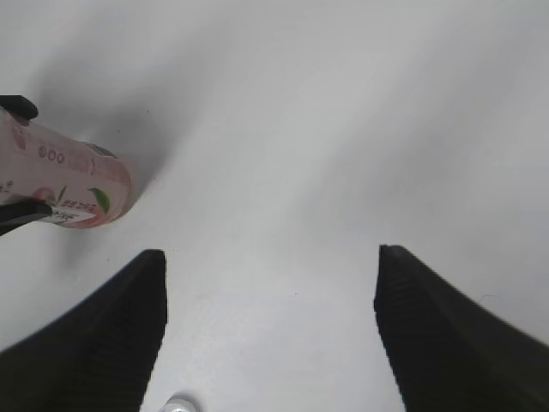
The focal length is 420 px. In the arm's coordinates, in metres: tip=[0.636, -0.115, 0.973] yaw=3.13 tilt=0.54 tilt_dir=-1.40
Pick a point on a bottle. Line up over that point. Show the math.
Bottle: at (48, 167)
Going straight down, the gripper lands at: (296, 251)
Offset right in the image ≈ -0.135 m
Offset up in the image ≈ 0.051 m
Image right, in the arm's axes = (cos(yaw), sin(yaw)) = (cos(3.13), sin(3.13)) = (-1.000, 0.012)
Image up, in the arm's axes = (-sin(yaw), cos(yaw)) = (-0.012, -1.000)
Move = offset right * image right + offset up * image up = -0.135 * (-1.000, 0.012) + 0.051 * (-0.012, -1.000) = (0.134, -0.053) m
Target = tip + move = (0.636, -0.115) + (0.134, -0.053) = (0.770, -0.168) m
Distance to move = sqrt(0.134^2 + (-0.053)^2) = 0.144 m
Lined up already (within 0.02 m)? 0.144 >= 0.02, so no
